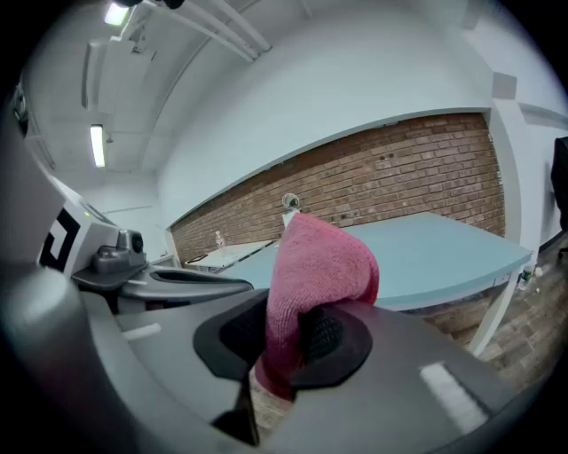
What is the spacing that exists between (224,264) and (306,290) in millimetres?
903

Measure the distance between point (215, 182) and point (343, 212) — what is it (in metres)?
1.390

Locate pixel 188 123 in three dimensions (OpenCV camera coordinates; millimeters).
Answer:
(-1569, -1611, 1583)

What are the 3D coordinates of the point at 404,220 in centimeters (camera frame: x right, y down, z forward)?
(72.9, -1.8, 67.0)

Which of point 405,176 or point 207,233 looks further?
point 207,233

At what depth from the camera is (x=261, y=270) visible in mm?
587

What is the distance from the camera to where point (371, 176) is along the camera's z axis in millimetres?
827

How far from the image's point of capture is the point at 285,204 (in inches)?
40.16

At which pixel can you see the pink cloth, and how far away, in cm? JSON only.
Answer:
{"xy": [319, 266], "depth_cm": 8.2}

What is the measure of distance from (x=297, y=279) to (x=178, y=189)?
2.741 meters

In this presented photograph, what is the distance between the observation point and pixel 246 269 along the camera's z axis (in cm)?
64.9

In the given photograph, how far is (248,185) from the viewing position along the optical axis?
4.458 ft

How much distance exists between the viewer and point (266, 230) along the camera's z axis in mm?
1334

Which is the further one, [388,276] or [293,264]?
[388,276]

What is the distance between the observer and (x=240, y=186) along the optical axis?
1418 millimetres

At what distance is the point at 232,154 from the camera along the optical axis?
122.1 centimetres

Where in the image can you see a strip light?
[98,144]

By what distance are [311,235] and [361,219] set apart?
97.0cm

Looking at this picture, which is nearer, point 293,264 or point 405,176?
point 293,264
